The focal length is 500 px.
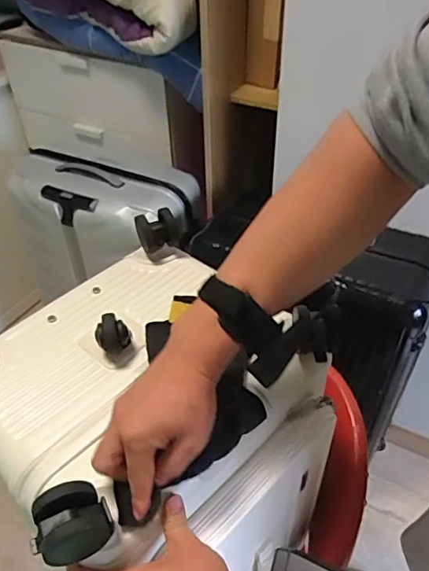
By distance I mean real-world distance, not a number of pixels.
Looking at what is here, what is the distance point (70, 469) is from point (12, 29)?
5.111 ft

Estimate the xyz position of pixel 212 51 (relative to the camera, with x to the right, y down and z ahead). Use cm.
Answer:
(-0.4, -51.2, 115.7)

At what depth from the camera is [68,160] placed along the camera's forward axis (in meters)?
1.43

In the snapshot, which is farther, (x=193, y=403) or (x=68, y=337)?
(x=68, y=337)

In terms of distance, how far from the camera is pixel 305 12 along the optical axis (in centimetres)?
97.7

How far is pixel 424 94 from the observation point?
33.5 centimetres

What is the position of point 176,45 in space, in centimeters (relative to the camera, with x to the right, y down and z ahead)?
(-8.6, -53.7, 118.2)

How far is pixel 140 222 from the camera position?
27.77 inches

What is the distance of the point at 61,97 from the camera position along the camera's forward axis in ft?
5.32

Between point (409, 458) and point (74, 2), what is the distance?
153.3 centimetres

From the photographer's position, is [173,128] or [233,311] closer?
[233,311]

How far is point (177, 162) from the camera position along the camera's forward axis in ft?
4.72

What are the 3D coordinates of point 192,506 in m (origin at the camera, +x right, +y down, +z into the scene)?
(-0.023, 0.231, 0.496)

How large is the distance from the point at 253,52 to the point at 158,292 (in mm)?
804

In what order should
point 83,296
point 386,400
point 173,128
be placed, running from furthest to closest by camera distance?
point 173,128, point 386,400, point 83,296

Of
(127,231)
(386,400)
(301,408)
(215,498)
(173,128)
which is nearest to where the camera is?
(215,498)

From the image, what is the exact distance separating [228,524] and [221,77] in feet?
3.33

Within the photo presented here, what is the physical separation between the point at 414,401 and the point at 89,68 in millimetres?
1312

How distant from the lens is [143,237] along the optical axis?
2.342ft

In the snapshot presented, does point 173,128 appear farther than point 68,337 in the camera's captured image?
Yes

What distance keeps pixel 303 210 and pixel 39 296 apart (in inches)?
73.69

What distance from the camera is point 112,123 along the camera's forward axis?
5.037ft

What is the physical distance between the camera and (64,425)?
0.52 meters
